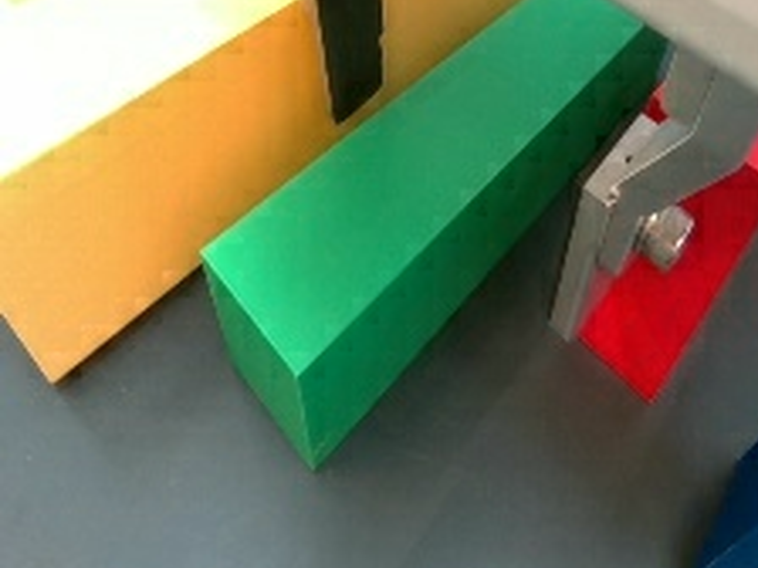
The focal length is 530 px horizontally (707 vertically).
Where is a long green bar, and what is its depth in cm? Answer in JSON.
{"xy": [323, 292], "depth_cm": 12.2}
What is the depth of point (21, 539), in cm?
12.7
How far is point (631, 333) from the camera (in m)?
0.15
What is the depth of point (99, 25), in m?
0.14
